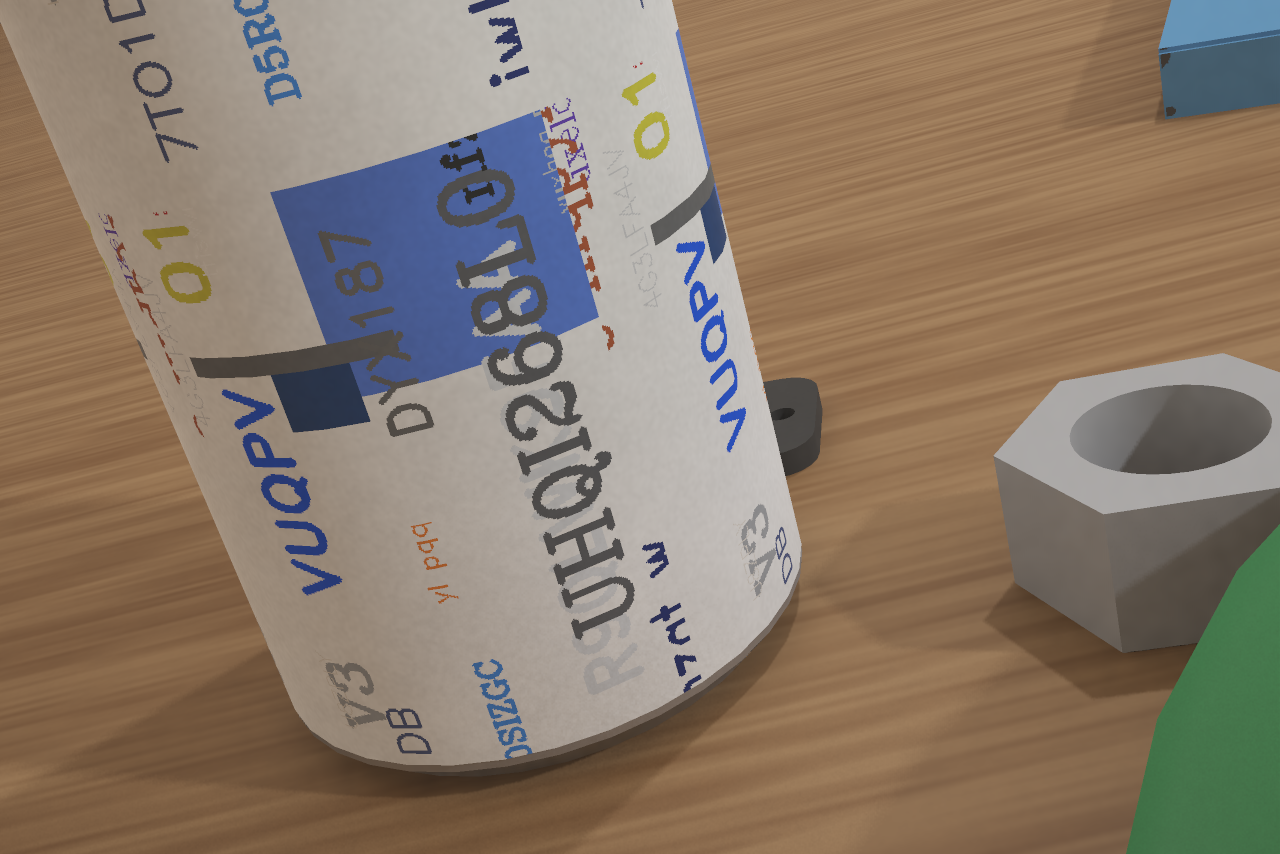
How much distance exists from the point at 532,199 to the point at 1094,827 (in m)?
0.076

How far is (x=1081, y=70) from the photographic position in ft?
1.184

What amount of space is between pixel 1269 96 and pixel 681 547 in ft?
0.695

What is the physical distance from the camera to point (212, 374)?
138 mm

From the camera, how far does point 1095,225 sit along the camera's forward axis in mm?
261

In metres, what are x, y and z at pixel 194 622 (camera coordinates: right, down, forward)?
(-0.065, 0.029, 0.209)

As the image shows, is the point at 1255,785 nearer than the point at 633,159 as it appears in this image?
Yes

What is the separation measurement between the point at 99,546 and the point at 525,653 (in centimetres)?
12.7

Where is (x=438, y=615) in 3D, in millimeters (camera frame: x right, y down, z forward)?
(-20, 19, 143)

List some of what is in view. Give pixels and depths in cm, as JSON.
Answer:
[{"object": "nut", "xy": [1143, 527], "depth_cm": 14.1}]

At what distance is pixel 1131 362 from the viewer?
0.681ft

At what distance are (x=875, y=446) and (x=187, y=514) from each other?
0.394 feet

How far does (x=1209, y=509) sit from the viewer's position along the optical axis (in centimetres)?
14.0

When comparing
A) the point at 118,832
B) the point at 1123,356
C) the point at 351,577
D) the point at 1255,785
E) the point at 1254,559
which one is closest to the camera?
the point at 1255,785

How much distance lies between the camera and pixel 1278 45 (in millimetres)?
292

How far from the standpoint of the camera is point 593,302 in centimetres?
13.6

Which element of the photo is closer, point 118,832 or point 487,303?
point 487,303

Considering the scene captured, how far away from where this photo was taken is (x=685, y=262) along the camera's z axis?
0.145m
